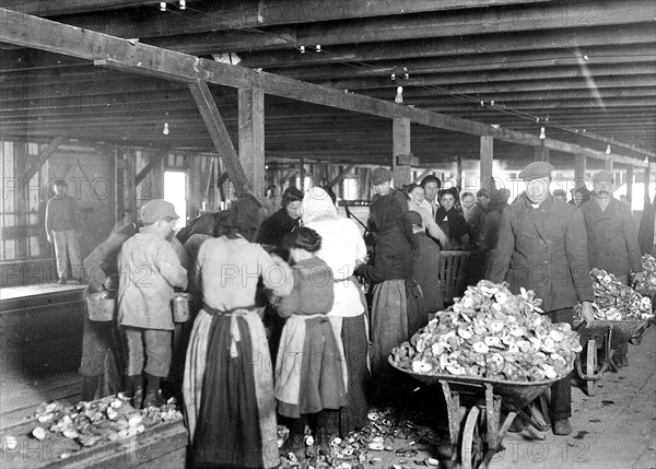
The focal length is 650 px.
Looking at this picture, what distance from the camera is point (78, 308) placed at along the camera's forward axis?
11992 millimetres

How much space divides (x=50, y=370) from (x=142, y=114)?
597 cm

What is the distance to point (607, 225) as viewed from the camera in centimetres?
847

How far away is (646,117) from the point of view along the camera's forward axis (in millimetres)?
12344

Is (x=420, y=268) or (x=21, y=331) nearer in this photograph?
(x=420, y=268)

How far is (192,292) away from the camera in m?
5.41

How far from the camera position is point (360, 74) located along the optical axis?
8.09 metres

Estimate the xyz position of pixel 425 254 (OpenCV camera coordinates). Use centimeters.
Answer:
(109, 22, 729)

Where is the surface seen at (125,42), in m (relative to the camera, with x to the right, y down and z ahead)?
(-1.85, -1.76, 5.95)

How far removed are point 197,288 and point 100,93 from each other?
611 cm

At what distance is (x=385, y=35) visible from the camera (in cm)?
611

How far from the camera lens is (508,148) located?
19.5 metres

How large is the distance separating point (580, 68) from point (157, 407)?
6.11 meters

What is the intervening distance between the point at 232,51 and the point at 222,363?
352 cm

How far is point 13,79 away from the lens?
901 centimetres

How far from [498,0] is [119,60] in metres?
3.33

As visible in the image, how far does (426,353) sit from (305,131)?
438 inches

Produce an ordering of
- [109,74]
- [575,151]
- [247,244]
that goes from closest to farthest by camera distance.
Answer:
[247,244] → [109,74] → [575,151]

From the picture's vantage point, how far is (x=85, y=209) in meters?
19.8

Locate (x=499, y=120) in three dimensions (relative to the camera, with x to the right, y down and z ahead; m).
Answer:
(3.44, -2.29, 13.10)

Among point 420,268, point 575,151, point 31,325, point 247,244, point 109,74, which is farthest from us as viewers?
point 575,151

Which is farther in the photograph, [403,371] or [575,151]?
[575,151]

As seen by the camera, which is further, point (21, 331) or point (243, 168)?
point (21, 331)
